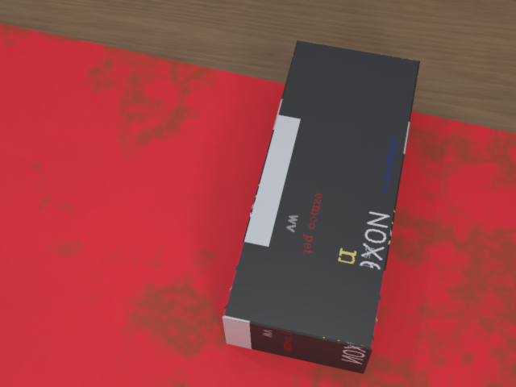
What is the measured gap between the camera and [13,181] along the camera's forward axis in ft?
1.38

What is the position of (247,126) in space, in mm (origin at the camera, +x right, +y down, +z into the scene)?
(-6, -39, 436)

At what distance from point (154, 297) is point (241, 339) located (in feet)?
0.17

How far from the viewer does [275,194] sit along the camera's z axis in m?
0.37

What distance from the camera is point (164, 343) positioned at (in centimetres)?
37.3

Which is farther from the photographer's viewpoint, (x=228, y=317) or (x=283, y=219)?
(x=283, y=219)

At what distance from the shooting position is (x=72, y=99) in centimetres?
44.7

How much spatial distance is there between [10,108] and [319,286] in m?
0.22

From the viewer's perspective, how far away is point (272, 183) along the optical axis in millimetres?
373

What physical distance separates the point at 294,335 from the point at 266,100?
15.9 cm

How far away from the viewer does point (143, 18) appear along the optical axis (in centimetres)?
48.1

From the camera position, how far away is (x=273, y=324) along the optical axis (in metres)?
0.34

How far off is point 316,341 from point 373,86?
0.465 ft

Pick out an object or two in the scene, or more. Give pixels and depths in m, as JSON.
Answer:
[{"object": "box", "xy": [324, 210], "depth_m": 0.365}]

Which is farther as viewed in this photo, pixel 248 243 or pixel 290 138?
pixel 290 138

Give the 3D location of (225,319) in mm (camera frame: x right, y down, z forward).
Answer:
(-15, 57, 342)

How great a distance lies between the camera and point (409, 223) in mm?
403

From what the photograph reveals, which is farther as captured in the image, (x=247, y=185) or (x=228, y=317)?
(x=247, y=185)
